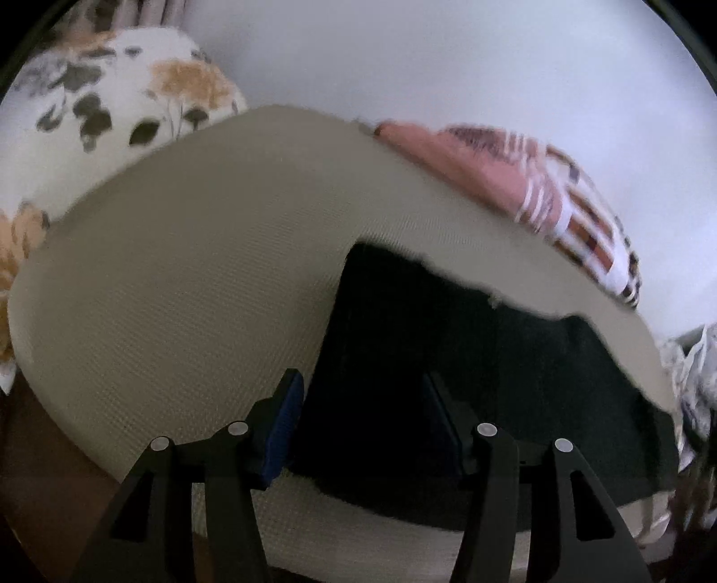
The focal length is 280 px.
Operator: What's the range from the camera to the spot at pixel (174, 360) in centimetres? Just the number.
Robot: 13.5
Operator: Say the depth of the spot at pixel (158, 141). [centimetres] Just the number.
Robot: 24.3
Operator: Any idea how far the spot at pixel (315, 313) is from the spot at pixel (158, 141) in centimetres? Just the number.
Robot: 32.7
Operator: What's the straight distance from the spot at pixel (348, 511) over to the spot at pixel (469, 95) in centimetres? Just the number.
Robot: 67.3
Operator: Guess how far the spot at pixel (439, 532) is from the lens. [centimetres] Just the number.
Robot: 11.7
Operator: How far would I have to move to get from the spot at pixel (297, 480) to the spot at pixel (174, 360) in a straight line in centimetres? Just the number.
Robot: 9.9
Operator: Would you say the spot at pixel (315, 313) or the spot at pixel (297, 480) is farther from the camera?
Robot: spot at pixel (315, 313)
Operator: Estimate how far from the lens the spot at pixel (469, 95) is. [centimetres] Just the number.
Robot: 42.6
